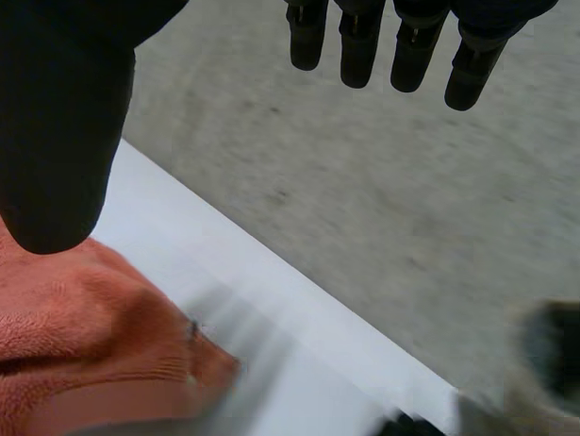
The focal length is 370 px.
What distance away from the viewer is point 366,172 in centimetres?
50.2

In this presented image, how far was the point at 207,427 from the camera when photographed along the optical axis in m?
0.22

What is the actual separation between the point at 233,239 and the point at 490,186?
33.9 cm

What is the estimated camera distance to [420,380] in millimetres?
460

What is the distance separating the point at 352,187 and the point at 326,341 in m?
0.21

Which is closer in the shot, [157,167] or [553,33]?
[553,33]

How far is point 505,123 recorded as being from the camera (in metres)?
0.46

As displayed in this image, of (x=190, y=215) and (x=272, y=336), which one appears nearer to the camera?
(x=272, y=336)

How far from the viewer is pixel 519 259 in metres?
0.47

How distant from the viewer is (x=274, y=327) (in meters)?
0.37

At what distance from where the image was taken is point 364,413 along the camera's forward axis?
32.2cm

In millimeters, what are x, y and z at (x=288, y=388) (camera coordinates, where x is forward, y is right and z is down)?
(295, -1, 135)

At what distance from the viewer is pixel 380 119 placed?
0.49 metres

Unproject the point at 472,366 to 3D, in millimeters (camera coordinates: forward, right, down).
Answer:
(506, 251, 203)

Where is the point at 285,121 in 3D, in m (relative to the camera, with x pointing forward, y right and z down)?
(0.520, -0.007, -0.135)

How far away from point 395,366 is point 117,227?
0.35m

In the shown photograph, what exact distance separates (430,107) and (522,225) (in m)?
0.19

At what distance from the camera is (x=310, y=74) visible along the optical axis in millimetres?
503

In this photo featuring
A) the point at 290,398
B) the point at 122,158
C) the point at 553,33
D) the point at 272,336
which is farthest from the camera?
the point at 122,158

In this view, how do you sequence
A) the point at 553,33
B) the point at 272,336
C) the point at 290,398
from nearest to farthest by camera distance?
the point at 290,398
the point at 272,336
the point at 553,33

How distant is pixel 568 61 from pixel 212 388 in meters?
0.51

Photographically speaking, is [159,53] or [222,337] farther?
[159,53]

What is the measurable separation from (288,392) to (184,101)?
437mm
